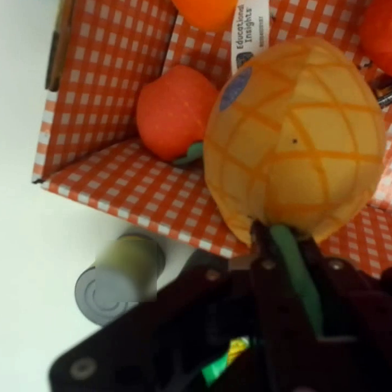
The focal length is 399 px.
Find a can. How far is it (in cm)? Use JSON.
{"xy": [104, 296], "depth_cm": 24.7}
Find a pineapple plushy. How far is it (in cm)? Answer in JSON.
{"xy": [297, 136], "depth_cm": 14.3}
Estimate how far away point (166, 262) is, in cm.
30.0
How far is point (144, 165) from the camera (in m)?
0.23
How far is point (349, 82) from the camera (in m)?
0.15
